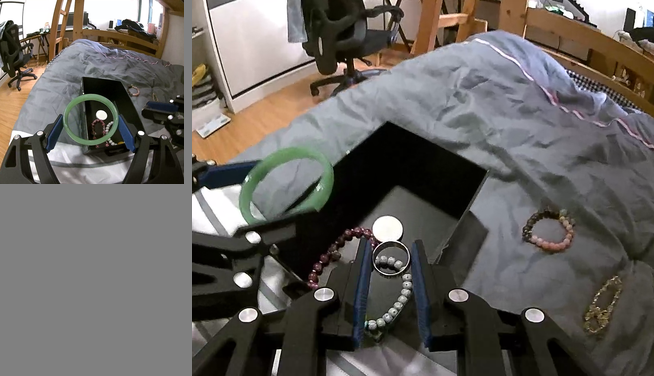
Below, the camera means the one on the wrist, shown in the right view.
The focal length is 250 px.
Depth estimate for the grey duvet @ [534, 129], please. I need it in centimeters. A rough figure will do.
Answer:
38
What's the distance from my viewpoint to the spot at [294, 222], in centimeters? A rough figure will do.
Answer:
12
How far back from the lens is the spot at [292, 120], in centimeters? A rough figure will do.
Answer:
30
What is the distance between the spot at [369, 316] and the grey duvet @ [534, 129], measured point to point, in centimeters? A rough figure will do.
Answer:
36
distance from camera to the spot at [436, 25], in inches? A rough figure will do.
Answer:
24
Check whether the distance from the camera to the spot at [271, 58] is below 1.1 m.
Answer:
No
